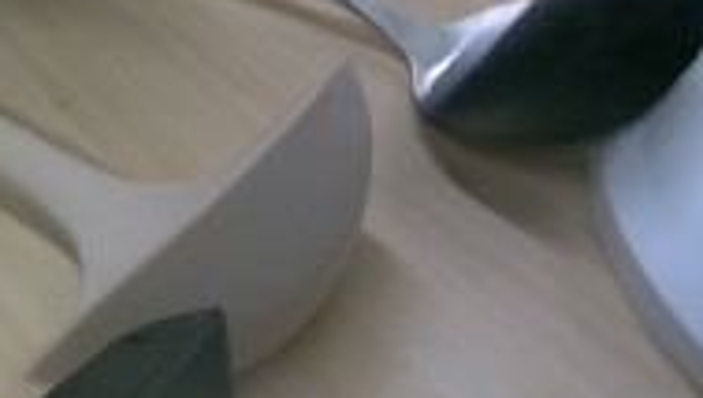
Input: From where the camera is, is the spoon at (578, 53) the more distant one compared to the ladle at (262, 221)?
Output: yes
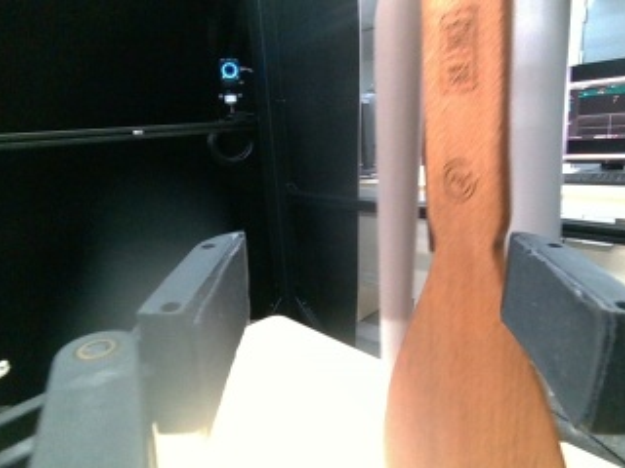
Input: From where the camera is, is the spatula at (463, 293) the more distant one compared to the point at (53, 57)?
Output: no
